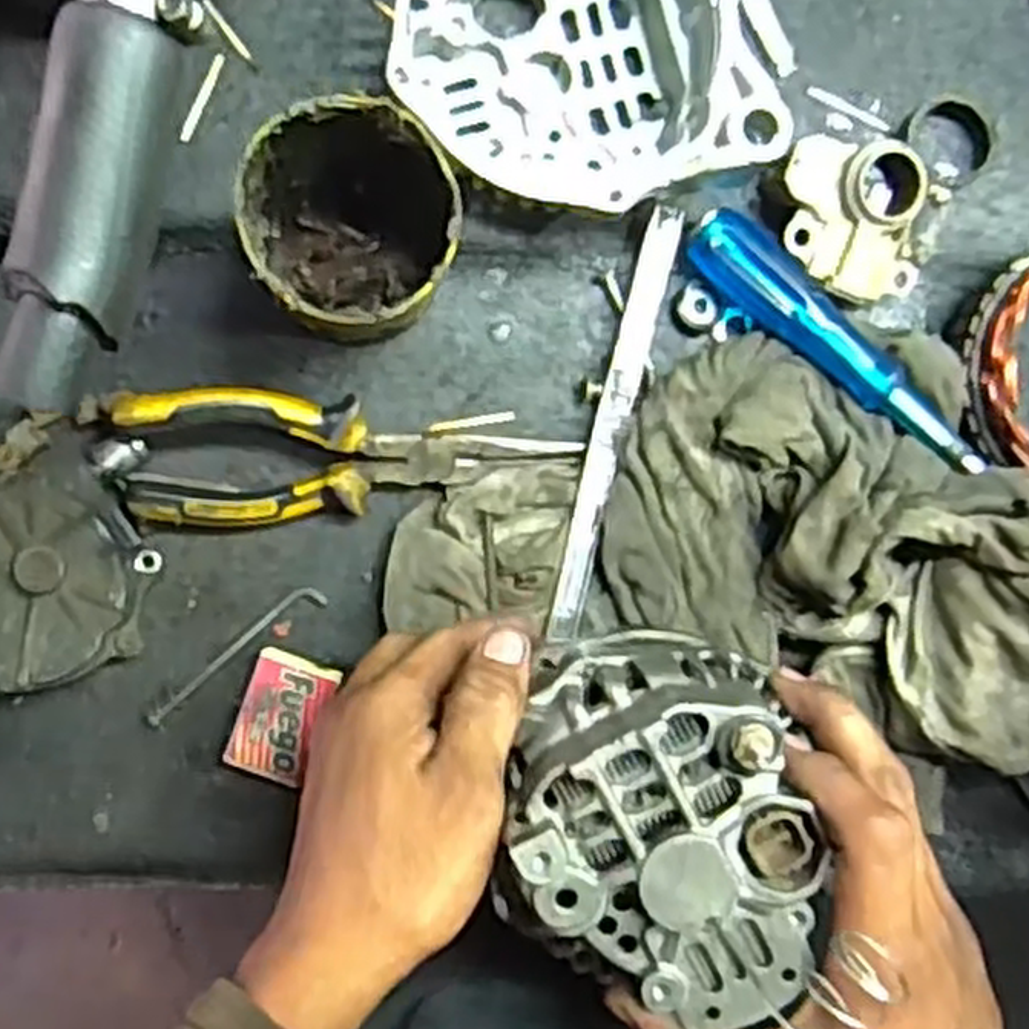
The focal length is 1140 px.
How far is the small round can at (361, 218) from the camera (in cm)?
43.4
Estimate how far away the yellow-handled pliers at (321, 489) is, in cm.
48.1
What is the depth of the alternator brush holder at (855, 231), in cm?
48.8
